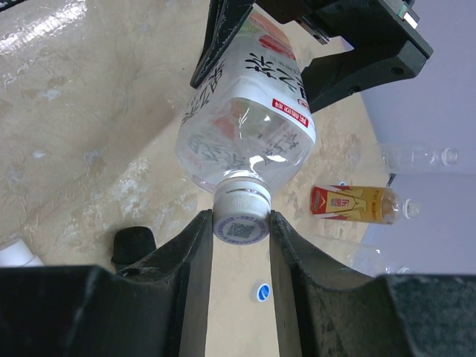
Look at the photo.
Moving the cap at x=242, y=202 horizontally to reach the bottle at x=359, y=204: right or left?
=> right
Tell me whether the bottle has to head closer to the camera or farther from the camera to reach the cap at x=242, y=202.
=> closer
